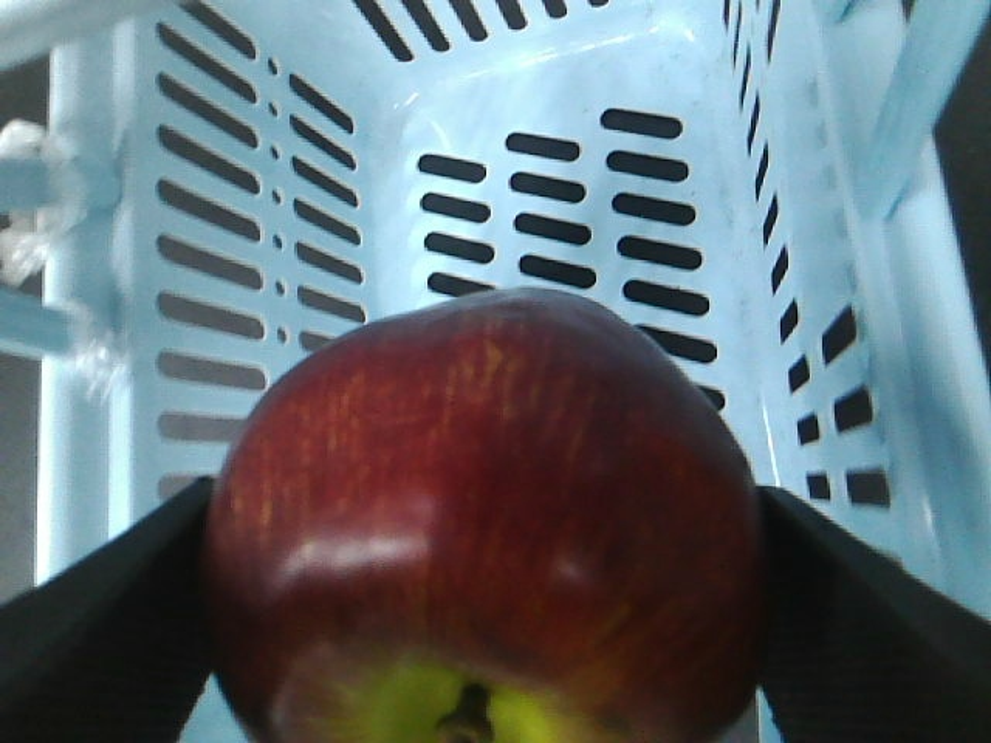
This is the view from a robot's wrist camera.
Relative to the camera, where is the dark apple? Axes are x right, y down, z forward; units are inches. (0.0, 0.7, 3.1)
